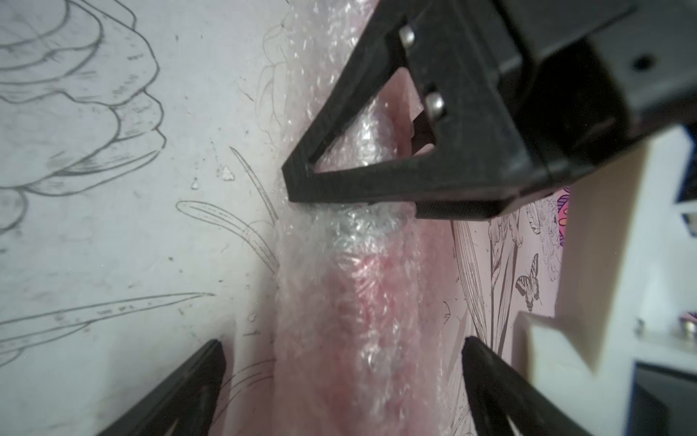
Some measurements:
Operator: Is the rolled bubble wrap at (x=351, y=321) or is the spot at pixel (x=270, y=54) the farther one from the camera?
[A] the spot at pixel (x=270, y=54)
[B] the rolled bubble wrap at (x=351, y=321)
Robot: A
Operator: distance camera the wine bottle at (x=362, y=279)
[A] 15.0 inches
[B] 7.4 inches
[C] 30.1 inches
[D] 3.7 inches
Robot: D
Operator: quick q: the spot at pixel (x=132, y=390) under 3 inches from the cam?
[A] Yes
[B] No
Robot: B
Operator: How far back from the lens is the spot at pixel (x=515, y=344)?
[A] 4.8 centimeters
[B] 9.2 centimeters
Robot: B
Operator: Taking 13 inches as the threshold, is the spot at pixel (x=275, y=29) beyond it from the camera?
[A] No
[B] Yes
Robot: A
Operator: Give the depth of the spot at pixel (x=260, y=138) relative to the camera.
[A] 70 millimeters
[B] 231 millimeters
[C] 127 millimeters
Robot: C
